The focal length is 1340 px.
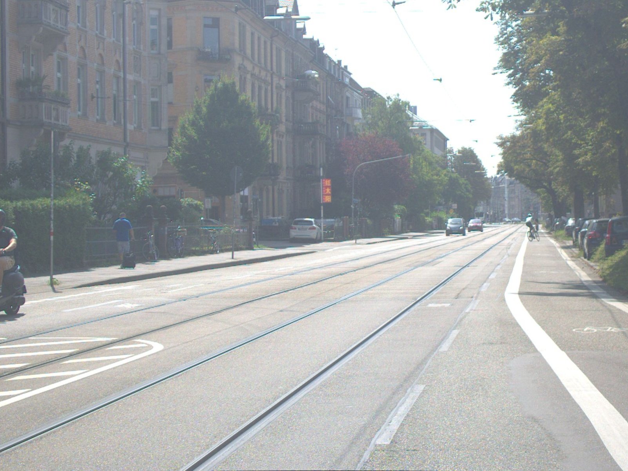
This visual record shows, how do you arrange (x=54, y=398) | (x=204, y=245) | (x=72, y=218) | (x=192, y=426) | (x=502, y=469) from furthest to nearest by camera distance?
1. (x=204, y=245)
2. (x=72, y=218)
3. (x=54, y=398)
4. (x=192, y=426)
5. (x=502, y=469)

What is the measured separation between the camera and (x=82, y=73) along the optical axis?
56.5m

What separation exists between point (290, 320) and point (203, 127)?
173ft

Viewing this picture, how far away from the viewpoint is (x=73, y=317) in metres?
20.6

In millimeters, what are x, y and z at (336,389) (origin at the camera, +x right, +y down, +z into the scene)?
(200, 1339, 11765)

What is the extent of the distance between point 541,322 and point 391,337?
318 centimetres

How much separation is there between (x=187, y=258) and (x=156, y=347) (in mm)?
31764

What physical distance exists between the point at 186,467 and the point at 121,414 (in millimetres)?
2337

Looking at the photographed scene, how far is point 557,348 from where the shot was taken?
1523cm

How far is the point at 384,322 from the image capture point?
753 inches

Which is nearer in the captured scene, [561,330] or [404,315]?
[561,330]

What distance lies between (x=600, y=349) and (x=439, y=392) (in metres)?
4.15

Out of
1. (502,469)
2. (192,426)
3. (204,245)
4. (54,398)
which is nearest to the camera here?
(502,469)

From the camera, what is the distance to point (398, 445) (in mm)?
8827

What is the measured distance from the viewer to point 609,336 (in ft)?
55.2

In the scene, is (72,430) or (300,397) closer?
(72,430)

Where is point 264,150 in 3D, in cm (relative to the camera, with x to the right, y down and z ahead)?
(-263, -446, 7156)

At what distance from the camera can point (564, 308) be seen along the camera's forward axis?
21556mm

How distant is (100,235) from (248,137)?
32.1 metres

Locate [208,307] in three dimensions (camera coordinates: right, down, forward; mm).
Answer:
(-1800, 1227, 23013)

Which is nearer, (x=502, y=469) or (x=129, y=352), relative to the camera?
(x=502, y=469)

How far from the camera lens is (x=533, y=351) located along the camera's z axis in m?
14.6

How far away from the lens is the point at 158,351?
1550 centimetres
